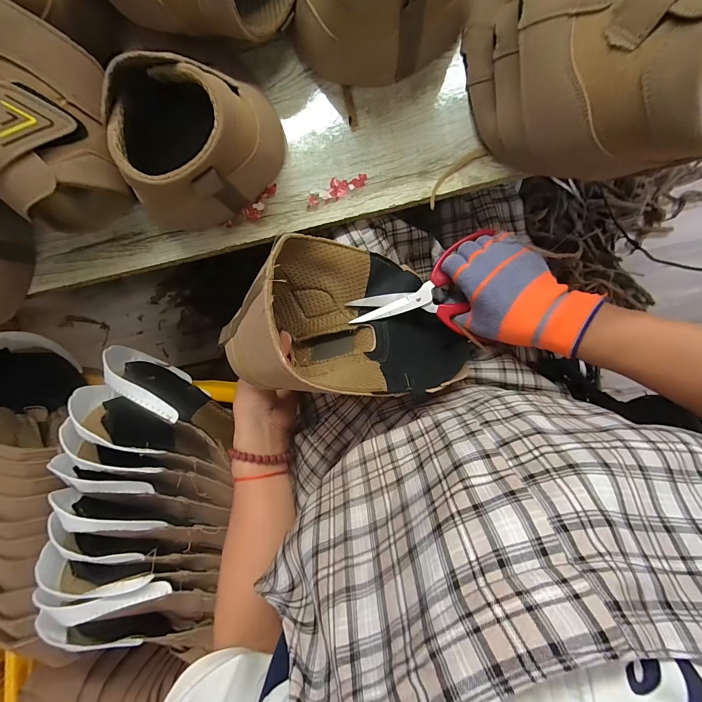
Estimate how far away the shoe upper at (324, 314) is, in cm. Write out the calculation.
Edge pixels: (222, 328), (473, 349)
Actual size ≈ 23.4 cm
Size in pixels = √((473 - 222)² + (349 - 328)²) = 252 px
Focal length ≈ 330 px
Distance = focal length × actual size / size in pixels = 330 × 23.4 / 252 = 30.6 cm
